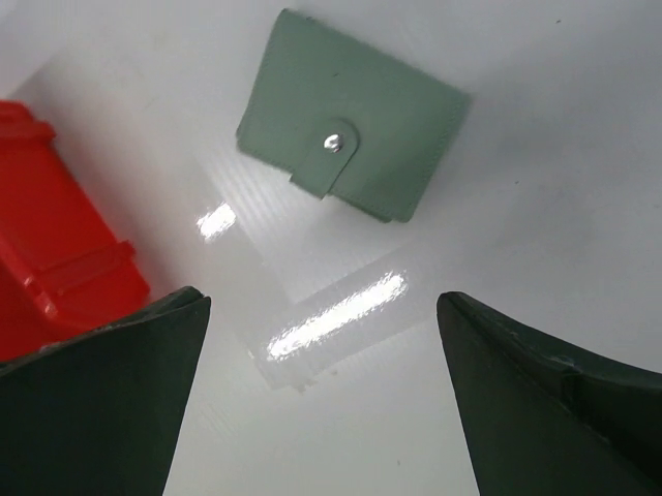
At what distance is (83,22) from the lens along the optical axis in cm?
23.6

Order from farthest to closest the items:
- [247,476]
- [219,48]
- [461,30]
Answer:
[247,476] > [219,48] > [461,30]

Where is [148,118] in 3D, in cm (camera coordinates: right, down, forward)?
(-10.9, -7.7, 24.4)

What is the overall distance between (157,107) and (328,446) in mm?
250

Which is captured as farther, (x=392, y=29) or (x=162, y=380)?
(x=392, y=29)

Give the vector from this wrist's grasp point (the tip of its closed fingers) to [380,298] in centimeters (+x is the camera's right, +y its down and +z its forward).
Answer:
(3.4, 1.4, 9.9)

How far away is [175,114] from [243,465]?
0.829ft

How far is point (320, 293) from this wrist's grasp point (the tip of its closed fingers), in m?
0.11

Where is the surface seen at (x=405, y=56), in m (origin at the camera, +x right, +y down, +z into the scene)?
(0.041, -0.099, 0.211)

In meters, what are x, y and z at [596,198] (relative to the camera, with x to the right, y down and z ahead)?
(0.141, -0.024, 0.212)

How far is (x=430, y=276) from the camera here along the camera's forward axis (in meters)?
0.24

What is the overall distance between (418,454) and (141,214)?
0.24m

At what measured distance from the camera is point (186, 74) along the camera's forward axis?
0.23 metres

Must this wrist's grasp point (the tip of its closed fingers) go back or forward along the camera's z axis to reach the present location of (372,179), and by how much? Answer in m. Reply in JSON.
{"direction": "forward", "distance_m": 0.068}

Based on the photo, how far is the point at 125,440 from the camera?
9.0 centimetres

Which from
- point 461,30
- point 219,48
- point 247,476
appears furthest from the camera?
point 247,476

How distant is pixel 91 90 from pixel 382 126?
0.590ft

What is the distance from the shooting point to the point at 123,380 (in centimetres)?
8.9

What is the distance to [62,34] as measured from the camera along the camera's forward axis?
0.24 metres

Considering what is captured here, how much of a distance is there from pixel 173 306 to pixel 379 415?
196mm

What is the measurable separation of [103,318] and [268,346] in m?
0.10

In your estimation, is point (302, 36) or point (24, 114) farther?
point (24, 114)

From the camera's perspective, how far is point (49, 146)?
0.837 ft

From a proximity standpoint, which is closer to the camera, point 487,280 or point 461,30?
point 461,30

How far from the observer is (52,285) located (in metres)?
0.20

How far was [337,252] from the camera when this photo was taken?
9.66 inches

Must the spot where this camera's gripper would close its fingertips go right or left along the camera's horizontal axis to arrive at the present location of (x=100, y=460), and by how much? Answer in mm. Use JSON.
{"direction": "left", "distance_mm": 43}
